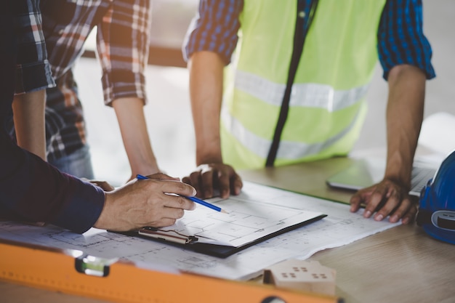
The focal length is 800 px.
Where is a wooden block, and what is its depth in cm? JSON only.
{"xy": [302, 276], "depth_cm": 103.0}
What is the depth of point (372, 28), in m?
1.830
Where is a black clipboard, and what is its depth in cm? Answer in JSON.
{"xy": [206, 246], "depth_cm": 116.8}
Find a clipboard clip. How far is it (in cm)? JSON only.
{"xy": [167, 235], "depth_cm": 119.8}
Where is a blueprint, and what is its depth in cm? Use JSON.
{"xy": [239, 220], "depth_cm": 130.8}
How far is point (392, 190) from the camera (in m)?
1.460
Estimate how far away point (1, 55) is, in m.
1.127
